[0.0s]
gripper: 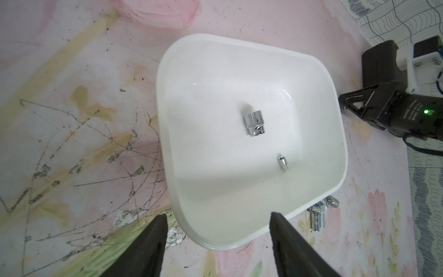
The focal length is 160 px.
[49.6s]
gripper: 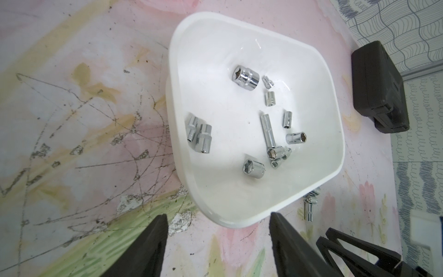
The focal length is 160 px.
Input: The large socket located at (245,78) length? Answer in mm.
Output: Measured along its longest side, the large socket located at (245,78) is about 36 millimetres.
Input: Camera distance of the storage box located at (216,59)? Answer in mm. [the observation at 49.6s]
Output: Seen from the camera, the storage box located at (216,59) lies at a depth of 187 millimetres.
